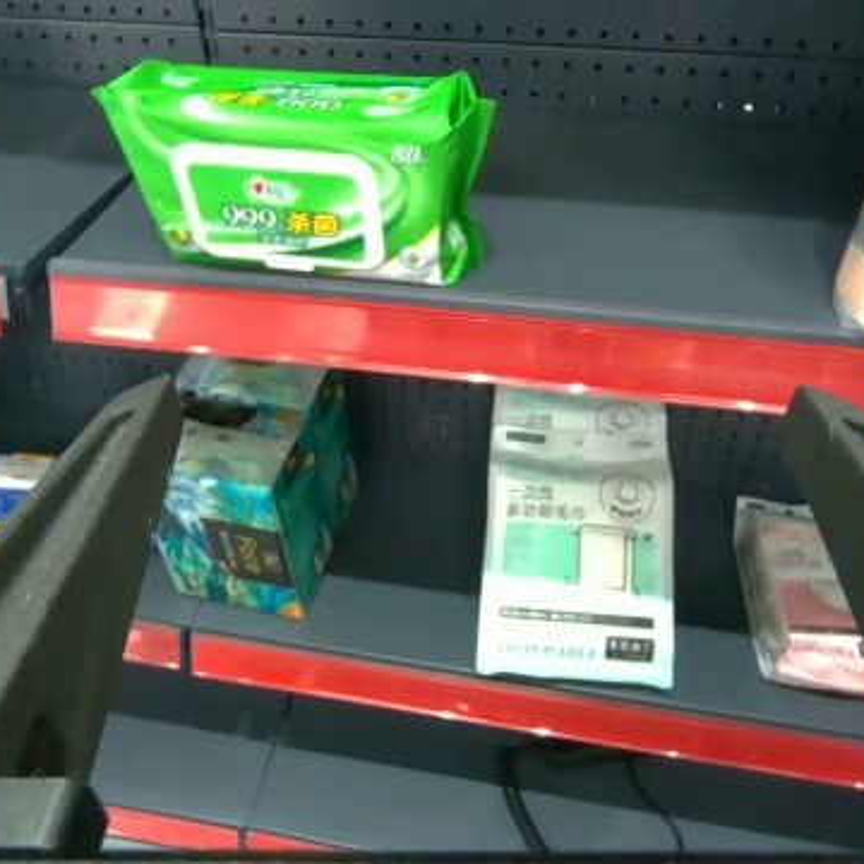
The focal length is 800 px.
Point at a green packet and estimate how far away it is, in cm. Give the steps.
Location: (303, 169)
Edge pixels: (132, 166), (473, 179)
Size in the image = √((473 - 132)² + (179 - 166)²) = 341 px
Actual size ≈ 17.7 cm
Distance from the camera = focal length · actual size / size in the image = 800 · 17.7 / 341 = 41.5 cm
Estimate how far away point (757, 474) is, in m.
0.815
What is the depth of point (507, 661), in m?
0.657
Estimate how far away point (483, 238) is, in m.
0.486
